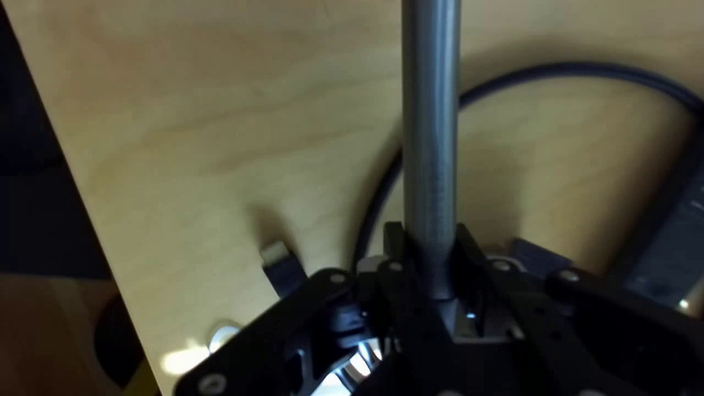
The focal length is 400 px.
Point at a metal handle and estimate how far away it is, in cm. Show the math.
Pixel: (431, 137)
Edges: (402, 149), (456, 149)
Span in pixels = 456 - 402 = 54 px
Real span ≈ 1.8 cm
Distance = focal length · real span / span in pixels = 400 · 1.8 / 54 = 13.3 cm
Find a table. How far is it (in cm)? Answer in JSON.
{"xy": [192, 165], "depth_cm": 21.1}
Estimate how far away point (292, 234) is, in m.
0.23
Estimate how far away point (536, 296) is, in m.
0.10
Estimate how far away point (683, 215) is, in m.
0.23
